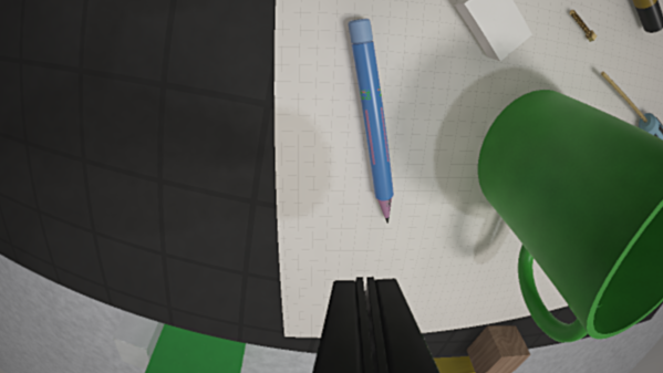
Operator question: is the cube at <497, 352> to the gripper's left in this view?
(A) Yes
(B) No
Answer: (B) No
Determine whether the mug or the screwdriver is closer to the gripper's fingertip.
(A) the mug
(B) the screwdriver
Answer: (A) the mug
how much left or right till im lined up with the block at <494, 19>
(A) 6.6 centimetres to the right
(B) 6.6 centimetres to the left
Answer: (A) 6.6 centimetres to the right
